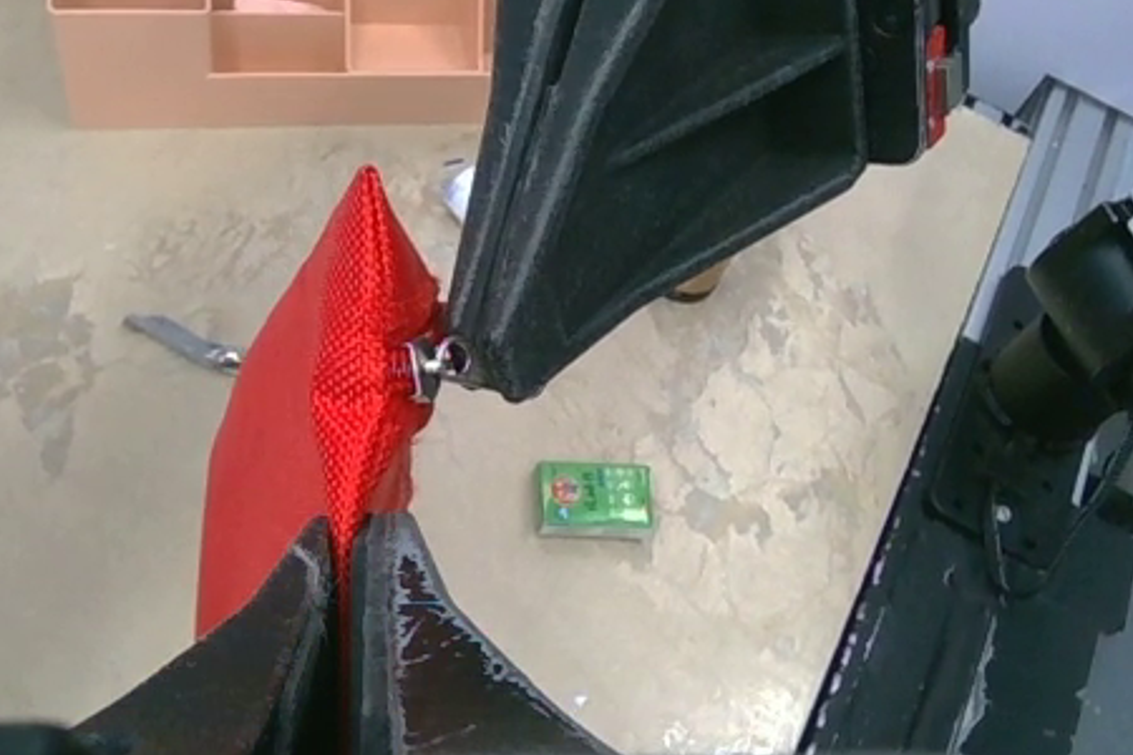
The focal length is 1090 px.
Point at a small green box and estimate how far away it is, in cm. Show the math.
Location: (597, 497)
Edges: (540, 499), (650, 499)
Span in pixels = 650 - 540 = 110 px
Physical span ≈ 5.5 cm
Depth = focal length * physical span / span in pixels = 1090 * 5.5 / 110 = 54.5 cm
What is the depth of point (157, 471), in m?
0.528
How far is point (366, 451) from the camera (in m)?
0.140
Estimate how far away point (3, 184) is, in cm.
60.6
